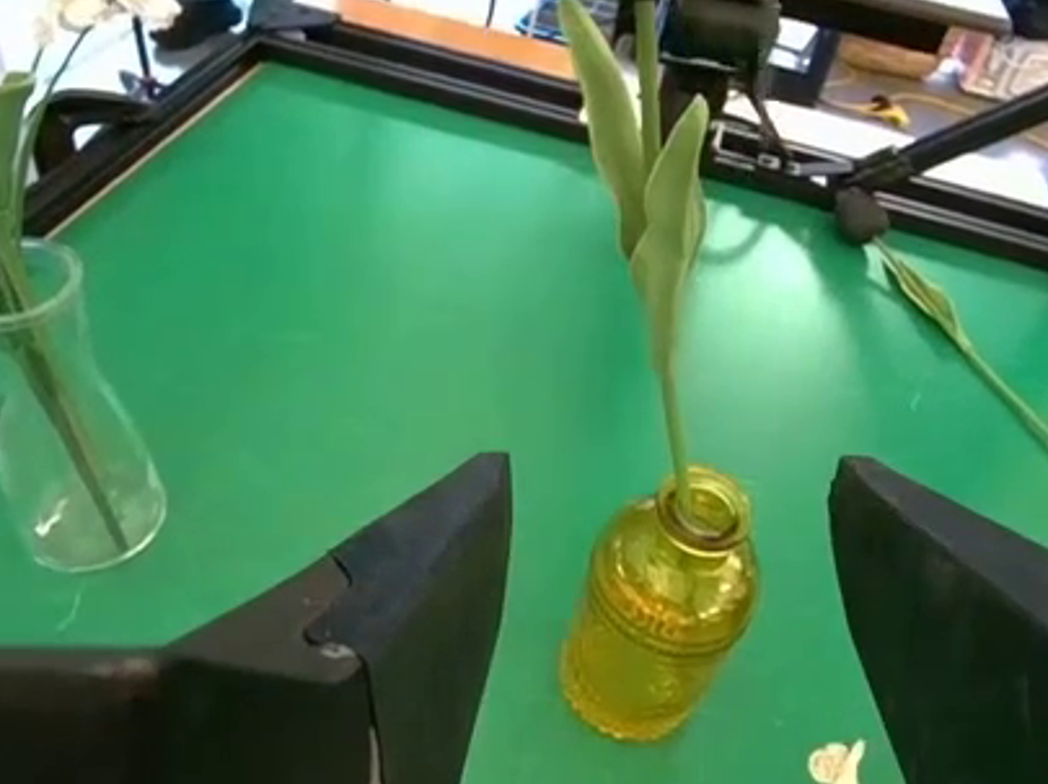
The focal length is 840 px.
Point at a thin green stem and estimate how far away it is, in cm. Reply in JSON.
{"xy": [643, 3], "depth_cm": 18.5}
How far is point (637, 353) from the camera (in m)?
0.53
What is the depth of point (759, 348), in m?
0.55
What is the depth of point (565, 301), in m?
0.55
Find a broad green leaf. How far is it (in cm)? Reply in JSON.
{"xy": [666, 249], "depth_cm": 21.8}
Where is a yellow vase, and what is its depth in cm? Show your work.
Location: (666, 611)
Edge pixels: (590, 579), (745, 630)
Size in pixels = √((745 - 590)² + (630 - 579)²) = 163 px
True size ≈ 5.7 cm
Distance from the camera = focal length · true size / size in pixels = 840 · 5.7 / 163 = 29.4 cm
